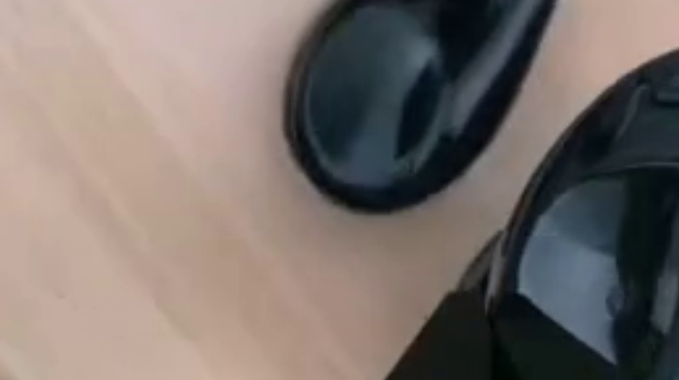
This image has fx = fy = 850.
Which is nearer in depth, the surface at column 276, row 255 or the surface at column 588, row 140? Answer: surface at column 588, row 140
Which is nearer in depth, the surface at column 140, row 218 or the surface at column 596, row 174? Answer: surface at column 596, row 174
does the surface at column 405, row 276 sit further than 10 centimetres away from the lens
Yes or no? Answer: Yes
